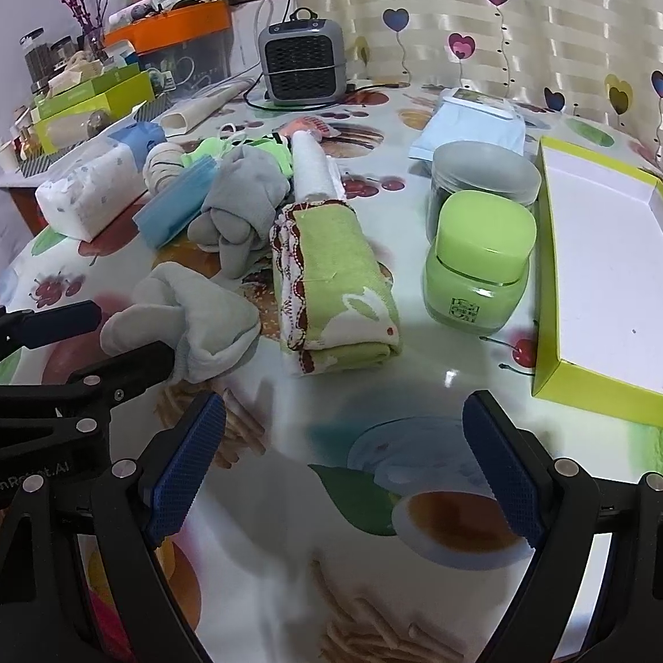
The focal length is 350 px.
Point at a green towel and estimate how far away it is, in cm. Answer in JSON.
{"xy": [338, 312], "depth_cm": 15.9}
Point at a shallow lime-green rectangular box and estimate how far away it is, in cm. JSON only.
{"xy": [637, 340], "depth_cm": 16.3}
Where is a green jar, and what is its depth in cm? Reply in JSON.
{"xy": [475, 276], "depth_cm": 15.2}
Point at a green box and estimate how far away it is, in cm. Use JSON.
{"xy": [89, 89], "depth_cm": 43.6}
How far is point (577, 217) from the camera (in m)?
0.25
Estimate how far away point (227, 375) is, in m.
0.18
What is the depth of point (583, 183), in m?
0.29
